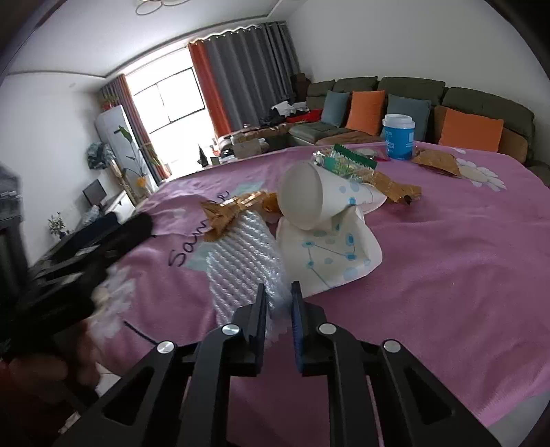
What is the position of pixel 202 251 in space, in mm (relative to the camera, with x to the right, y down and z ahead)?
(-85, 15, 233)

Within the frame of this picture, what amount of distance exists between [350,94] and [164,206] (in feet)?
6.724

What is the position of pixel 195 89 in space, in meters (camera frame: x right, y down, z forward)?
(-1.466, -2.691, 2.913)

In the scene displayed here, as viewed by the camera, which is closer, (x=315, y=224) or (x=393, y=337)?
(x=393, y=337)

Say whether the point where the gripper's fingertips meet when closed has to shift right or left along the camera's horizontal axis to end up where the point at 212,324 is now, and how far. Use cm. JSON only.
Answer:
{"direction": "left", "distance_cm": 5.3}

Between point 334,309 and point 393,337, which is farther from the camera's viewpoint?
point 334,309

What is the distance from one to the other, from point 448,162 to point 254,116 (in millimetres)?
3702

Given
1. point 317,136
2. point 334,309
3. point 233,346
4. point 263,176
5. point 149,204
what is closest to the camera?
point 233,346

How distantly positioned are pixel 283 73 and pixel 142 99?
2.597m

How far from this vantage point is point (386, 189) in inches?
7.08

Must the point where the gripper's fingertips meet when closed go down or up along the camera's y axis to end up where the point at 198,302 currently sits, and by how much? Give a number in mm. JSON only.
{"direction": "down", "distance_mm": 21}

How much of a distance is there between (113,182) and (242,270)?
355.8cm

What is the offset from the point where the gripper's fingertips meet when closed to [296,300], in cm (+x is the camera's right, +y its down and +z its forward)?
(0.8, -0.7, -3.0)

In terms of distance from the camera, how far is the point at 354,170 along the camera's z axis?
0.587ft

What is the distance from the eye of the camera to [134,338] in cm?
15.3

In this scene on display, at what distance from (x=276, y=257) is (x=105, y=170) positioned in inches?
140.42

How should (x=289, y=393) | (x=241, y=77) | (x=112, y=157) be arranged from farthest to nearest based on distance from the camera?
(x=241, y=77), (x=112, y=157), (x=289, y=393)

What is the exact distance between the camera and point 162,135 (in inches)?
126.30

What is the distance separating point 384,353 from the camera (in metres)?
0.060

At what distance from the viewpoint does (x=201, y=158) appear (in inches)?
62.75

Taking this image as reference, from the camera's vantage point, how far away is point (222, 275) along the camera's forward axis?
0.149 meters

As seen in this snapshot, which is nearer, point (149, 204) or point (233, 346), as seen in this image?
point (233, 346)

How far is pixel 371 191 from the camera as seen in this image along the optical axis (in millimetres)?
167

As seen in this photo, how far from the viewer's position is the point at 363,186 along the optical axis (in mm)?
164

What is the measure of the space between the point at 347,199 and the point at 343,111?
6.847ft

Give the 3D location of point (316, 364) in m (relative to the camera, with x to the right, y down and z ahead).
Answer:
(0.014, 0.045, 0.065)

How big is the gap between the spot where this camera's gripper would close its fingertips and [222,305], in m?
0.039
